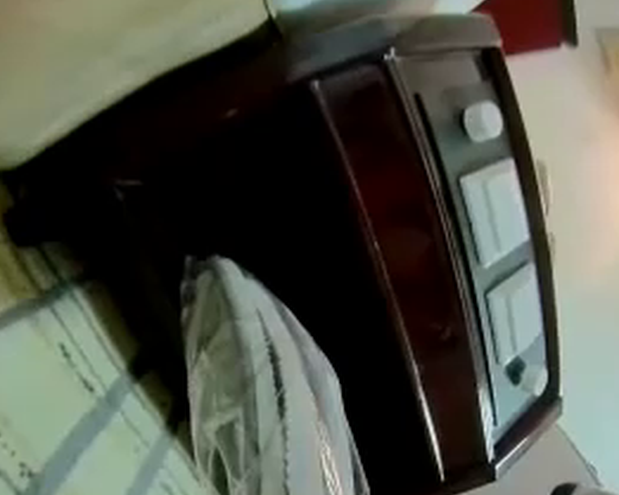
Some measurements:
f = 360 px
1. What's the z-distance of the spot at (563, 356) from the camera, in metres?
0.893 m
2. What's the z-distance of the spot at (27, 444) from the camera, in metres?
0.203 m
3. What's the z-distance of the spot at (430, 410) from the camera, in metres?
0.338 m
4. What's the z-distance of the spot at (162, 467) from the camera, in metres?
0.335 m
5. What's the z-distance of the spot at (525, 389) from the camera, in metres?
0.358 m
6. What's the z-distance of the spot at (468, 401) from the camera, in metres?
0.339 m
